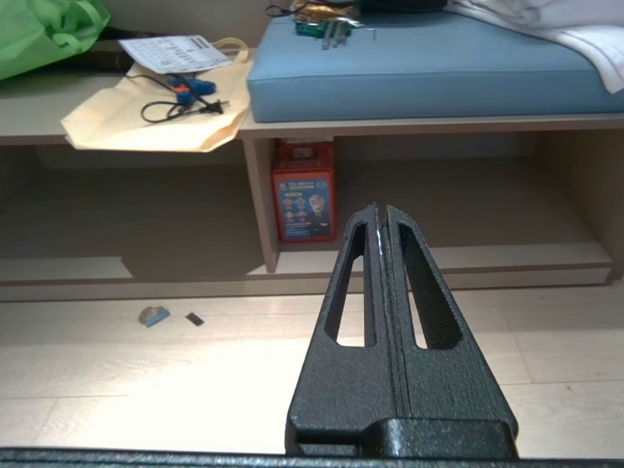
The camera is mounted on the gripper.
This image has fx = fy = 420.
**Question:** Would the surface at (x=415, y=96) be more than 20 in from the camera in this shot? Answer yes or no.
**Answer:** Yes.

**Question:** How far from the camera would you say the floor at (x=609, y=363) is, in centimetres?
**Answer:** Somewhere near 80.2 cm.

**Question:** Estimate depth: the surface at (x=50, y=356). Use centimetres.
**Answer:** Approximately 92.3 cm.

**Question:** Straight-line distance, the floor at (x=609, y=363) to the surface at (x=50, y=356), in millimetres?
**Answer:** Best guess: 1154 mm.

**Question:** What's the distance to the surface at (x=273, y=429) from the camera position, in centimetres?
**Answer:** 76.0 cm from the camera.

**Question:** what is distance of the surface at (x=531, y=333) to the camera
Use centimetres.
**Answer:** Roughly 87.2 cm.

